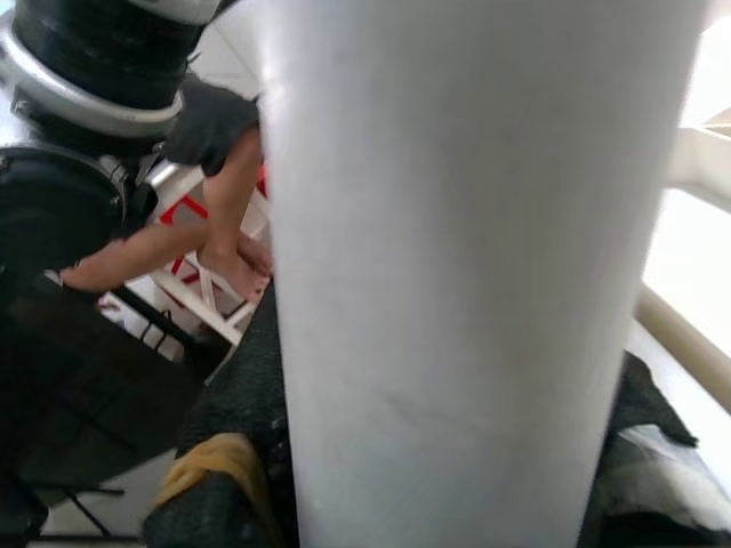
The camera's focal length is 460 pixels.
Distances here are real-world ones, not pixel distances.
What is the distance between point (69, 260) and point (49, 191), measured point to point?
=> About 0.038 metres
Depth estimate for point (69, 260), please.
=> About 0.221 metres
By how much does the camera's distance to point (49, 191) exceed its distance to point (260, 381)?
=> About 0.132 metres
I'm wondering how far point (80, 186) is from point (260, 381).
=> About 0.182 metres
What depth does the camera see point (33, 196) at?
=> About 0.197 metres
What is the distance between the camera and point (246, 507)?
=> About 0.060 metres
